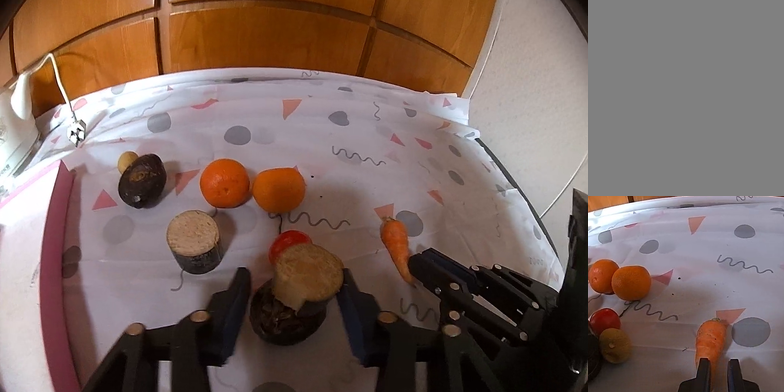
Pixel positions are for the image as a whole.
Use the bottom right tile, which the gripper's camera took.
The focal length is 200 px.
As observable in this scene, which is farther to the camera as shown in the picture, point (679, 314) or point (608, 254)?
point (608, 254)

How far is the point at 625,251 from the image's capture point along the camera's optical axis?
0.295 metres

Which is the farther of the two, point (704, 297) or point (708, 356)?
point (704, 297)

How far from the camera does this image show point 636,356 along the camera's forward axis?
5.89 inches

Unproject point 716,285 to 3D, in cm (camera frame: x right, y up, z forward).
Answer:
(3.1, 0.8, 20.2)

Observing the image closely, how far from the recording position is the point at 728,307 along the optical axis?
17.5 cm

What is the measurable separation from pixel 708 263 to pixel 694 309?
7.7 cm

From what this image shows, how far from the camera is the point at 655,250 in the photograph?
0.282m

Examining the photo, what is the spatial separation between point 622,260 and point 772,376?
0.803 ft

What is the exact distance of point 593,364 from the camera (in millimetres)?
132

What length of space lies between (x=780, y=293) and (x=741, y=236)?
4.80 inches

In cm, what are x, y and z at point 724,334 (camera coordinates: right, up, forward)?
(2.8, -3.0, 14.4)

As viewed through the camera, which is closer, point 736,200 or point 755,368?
point 755,368

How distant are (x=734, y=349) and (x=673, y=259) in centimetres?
15.3

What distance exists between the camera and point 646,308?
19.4 cm

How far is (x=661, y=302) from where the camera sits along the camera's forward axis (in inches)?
7.75

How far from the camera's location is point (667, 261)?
10.07 inches
